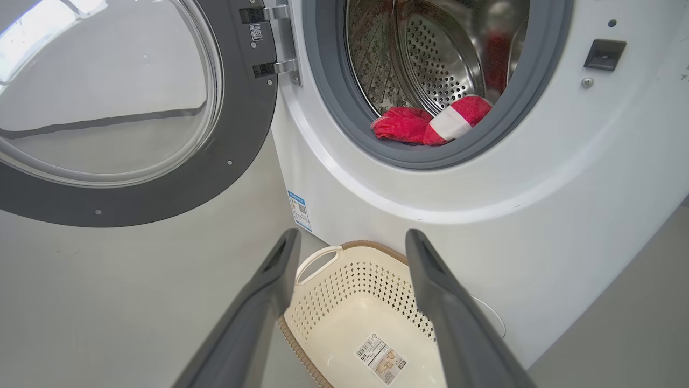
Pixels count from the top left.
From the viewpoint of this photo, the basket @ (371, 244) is 0.512 meters away.
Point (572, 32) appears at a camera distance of 0.207 meters.
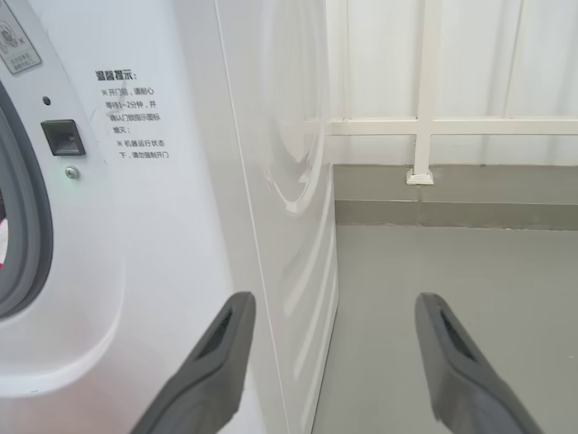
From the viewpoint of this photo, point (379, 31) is 1.176 meters away.
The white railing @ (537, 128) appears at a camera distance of 1.077 meters.
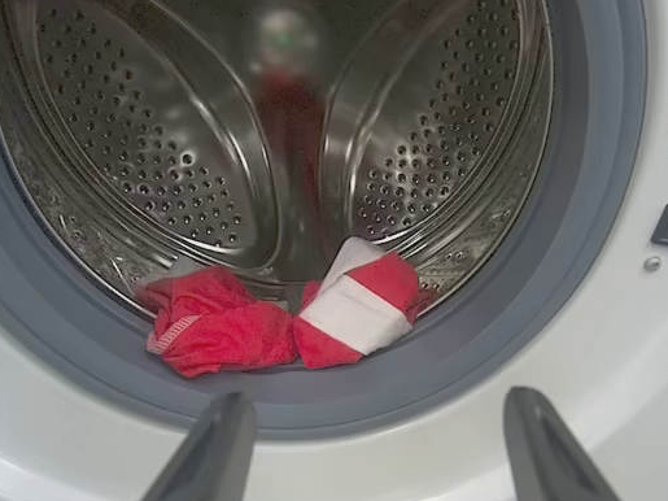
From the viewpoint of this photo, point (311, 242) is 0.698 meters away.
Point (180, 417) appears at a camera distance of 0.356 meters.
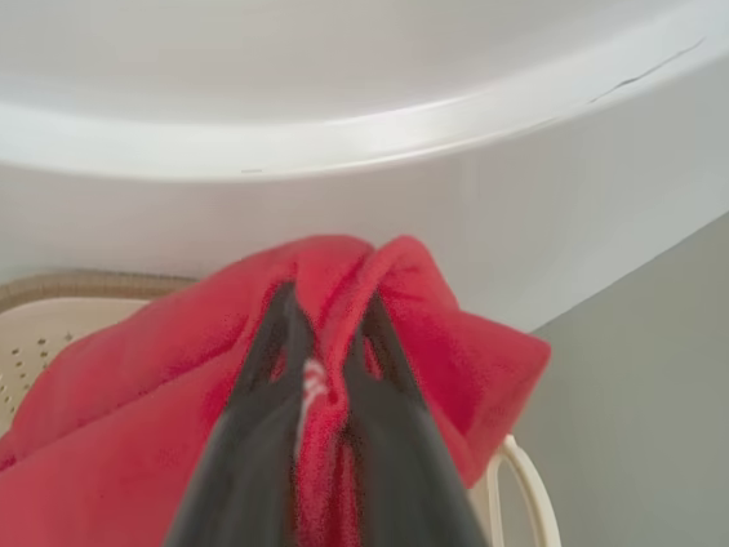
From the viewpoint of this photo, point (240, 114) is 0.241 meters away.
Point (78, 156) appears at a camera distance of 0.236 meters.
